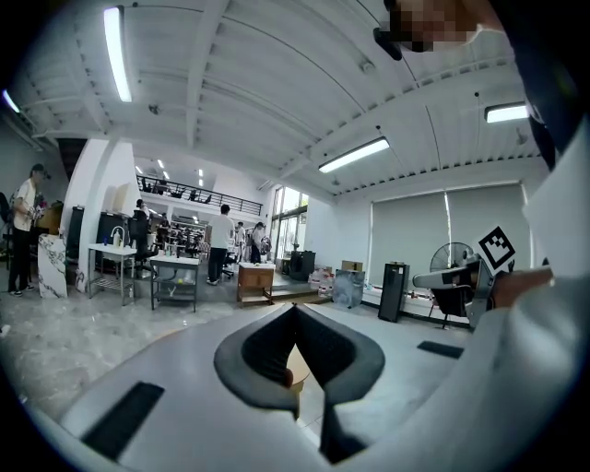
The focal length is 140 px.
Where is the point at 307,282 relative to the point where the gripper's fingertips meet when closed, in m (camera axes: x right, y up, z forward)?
(0.353, -1.307, 3.768)

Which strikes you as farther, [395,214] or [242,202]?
[242,202]

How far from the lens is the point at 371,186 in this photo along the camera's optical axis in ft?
10.722

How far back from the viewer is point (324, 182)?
3486mm

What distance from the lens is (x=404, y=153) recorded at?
189.5cm

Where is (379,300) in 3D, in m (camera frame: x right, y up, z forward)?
(1.929, -1.504, 2.734)

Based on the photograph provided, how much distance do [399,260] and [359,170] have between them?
2.232m

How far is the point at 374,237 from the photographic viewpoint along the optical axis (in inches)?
129.62

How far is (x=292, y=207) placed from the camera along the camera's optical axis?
650.9 centimetres

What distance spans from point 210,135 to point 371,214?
3965 millimetres

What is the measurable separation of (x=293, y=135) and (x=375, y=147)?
127.4 cm

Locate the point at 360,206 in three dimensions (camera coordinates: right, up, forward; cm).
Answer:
(181.3, 80.6, 358.3)

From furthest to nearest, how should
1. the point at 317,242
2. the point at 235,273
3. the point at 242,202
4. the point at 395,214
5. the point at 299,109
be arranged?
the point at 242,202 > the point at 317,242 > the point at 235,273 > the point at 395,214 > the point at 299,109

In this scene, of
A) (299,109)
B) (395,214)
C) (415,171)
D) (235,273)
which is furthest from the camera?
(235,273)

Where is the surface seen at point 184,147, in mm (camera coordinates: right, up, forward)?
(-1982, 1595, 1876)

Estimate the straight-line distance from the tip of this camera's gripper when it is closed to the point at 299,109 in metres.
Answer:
2.200

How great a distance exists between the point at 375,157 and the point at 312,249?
132.83 inches

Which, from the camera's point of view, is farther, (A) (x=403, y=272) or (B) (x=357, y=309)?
(B) (x=357, y=309)

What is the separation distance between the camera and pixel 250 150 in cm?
243.3

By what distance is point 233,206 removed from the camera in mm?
6078

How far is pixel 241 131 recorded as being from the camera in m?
1.914

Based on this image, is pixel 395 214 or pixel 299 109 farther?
pixel 395 214

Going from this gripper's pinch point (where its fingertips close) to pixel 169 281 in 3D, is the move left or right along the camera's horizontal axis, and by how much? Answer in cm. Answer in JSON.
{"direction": "left", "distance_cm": 199.6}

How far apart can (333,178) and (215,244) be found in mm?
3046

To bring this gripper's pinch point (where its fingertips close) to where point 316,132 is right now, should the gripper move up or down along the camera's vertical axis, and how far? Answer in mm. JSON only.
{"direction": "up", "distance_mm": 1660}

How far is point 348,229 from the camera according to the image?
382.1cm

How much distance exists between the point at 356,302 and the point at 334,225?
2.310 m
